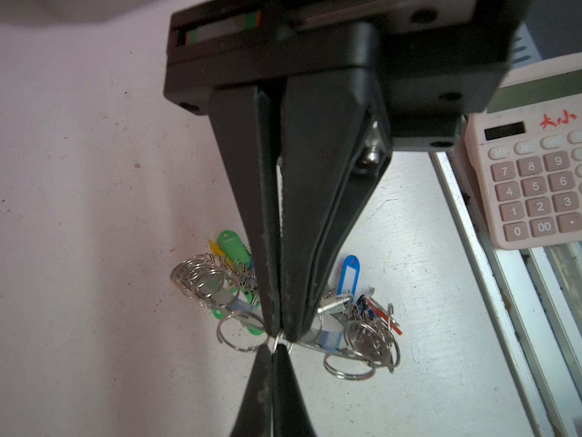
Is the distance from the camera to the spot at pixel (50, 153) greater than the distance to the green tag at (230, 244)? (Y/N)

Y

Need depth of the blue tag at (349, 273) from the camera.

0.268 m

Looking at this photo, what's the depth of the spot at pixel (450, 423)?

0.244 m

